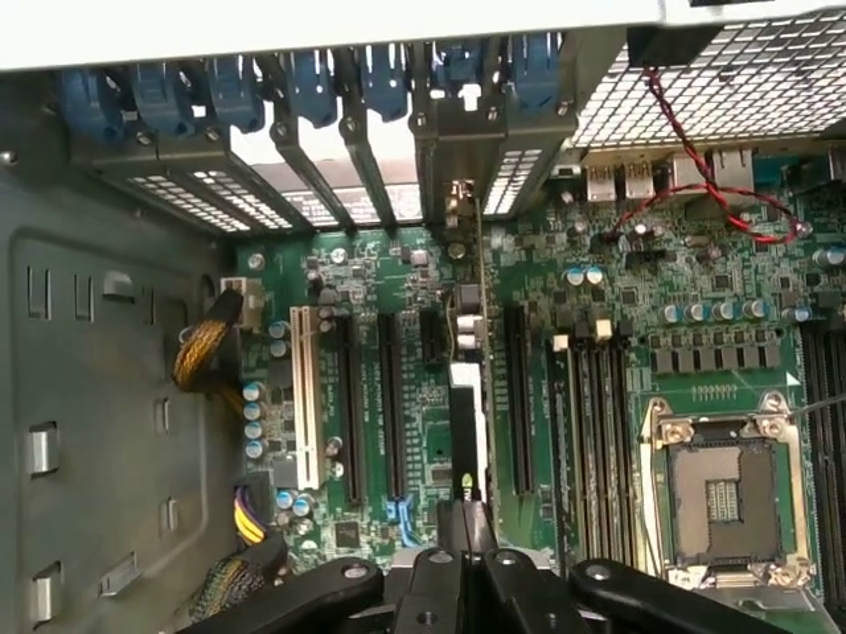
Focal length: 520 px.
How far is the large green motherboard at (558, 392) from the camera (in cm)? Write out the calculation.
Physical span ~ 27.5 cm
Endpoints: (269, 392), (836, 392)
Span in pixels = 836 - 269 = 567 px
Distance from the camera = focal length * physical span / span in pixels = 520 * 27.5 / 567 = 25.2 cm
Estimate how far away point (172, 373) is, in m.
0.198
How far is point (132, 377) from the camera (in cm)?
18.1
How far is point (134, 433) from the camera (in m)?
0.180
